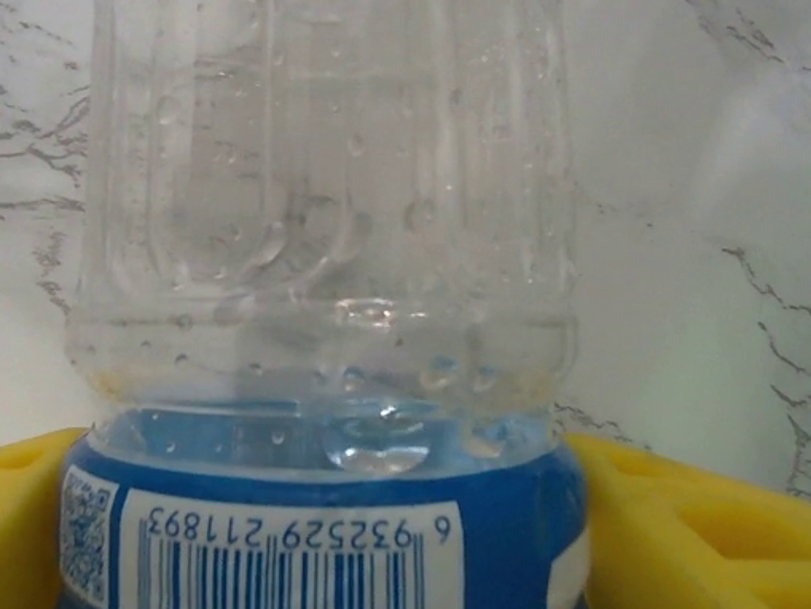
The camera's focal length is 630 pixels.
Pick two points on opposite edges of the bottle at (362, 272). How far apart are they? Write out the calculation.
Actual size ≈ 9.3 cm
Edge pixels: (82, 272), (572, 272)
Size in pixels = 572 - 82 = 490 px
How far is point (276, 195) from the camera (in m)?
0.107
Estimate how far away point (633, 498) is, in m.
0.071
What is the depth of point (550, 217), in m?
0.124
